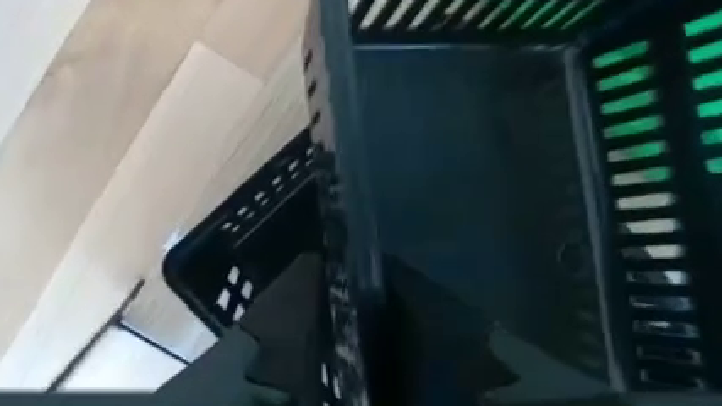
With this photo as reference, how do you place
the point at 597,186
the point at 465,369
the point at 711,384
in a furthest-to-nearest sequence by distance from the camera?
1. the point at 597,186
2. the point at 711,384
3. the point at 465,369

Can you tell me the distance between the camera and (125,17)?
234mm

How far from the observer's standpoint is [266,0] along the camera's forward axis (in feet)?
0.823

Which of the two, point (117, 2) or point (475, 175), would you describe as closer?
point (475, 175)

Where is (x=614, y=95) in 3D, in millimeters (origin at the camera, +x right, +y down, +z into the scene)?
(80, -34, 185)

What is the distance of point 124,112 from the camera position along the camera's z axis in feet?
0.777

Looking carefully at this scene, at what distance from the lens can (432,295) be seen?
0.091 m

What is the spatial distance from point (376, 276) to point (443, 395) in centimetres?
2.8

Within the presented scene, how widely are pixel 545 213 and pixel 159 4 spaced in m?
0.186

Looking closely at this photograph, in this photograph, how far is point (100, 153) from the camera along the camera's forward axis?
0.235 metres

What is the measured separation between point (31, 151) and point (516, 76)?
203mm

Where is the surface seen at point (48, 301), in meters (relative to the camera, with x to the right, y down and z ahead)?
(-0.144, 0.046, 0.233)

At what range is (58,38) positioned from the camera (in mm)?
226

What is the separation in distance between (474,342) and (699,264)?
0.122m

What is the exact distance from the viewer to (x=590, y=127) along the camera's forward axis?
193 millimetres

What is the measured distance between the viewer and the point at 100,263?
0.782 feet

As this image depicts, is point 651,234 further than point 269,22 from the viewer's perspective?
No

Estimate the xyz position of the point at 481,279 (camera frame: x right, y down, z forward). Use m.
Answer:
(0.037, 0.025, 0.179)

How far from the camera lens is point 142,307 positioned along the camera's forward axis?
0.245m

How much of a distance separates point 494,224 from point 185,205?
0.141 meters

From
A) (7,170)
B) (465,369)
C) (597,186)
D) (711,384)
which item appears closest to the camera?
(465,369)

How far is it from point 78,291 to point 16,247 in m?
0.034

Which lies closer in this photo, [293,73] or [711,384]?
[711,384]
